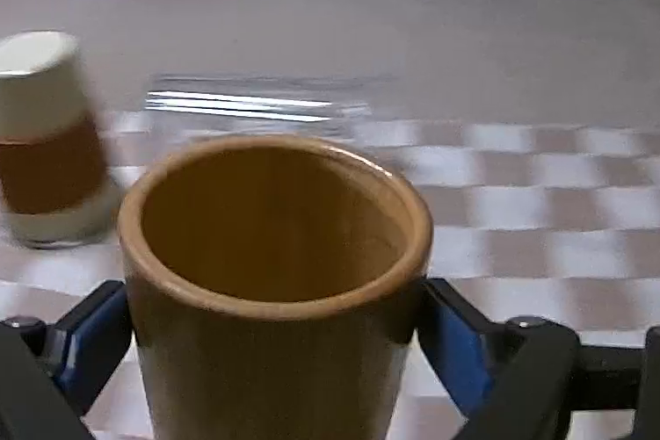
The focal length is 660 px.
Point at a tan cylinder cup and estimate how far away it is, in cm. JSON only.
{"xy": [272, 258], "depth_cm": 15.6}
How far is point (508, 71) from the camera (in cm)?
67.3
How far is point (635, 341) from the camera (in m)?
0.268
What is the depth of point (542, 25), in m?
0.775
